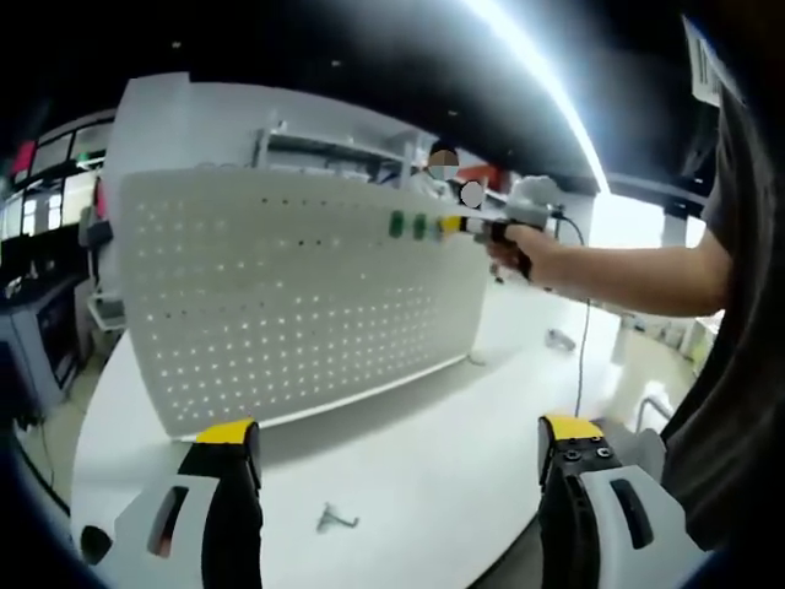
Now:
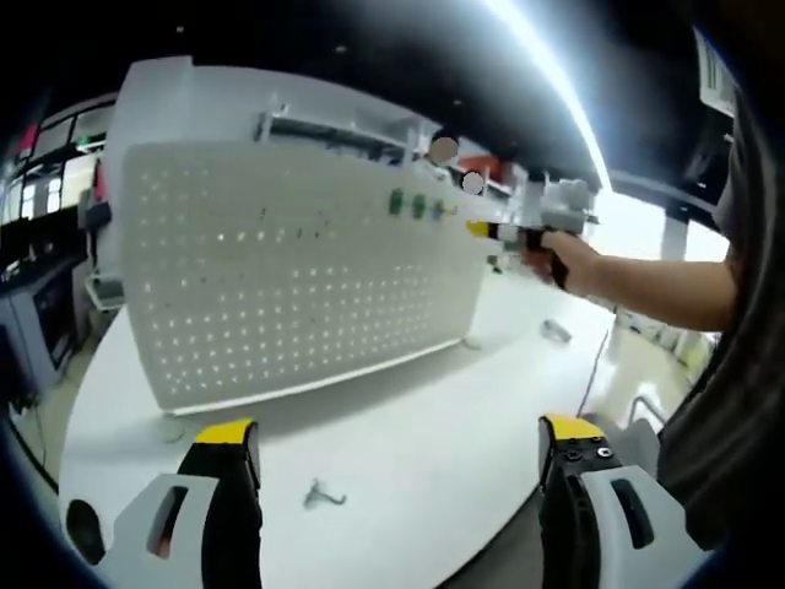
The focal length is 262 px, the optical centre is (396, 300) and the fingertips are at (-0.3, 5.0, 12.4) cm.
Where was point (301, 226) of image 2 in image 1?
[301, 251]
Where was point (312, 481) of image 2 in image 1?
[324, 505]
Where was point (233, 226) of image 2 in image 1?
[233, 255]
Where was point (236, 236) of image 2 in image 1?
[236, 265]
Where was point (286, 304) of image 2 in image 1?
[290, 332]
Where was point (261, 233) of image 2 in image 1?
[262, 261]
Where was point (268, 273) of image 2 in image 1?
[270, 300]
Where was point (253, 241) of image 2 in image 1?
[253, 268]
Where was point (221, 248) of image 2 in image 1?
[221, 278]
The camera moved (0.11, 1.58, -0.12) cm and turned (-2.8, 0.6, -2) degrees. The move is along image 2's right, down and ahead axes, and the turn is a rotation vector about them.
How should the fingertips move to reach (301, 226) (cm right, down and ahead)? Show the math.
Match in image 1: (301, 251)
Lens distortion: too large to triangulate
Depth by eye ~ 31.5 cm
Right of the camera ~ -12.4 cm
Down from the camera ~ -9.6 cm
Offset = (right, down, depth) - fingertips = (-12.4, -9.6, 31.5) - (-0.3, 5.0, 12.4) = (-12.1, -14.6, 19.1) cm
Is that point where the fingertips would close? no
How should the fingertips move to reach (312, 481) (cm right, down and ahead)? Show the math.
Match in image 1: (324, 505)
Lens distortion: too large to triangulate
Depth by eye ~ 24.9 cm
Right of the camera ~ -10.2 cm
Down from the camera ~ 21.9 cm
Offset = (right, down, depth) - fingertips = (-10.2, 21.9, 24.9) - (-0.3, 5.0, 12.4) = (-9.9, 16.9, 12.5) cm
Is that point where the fingertips would close? no
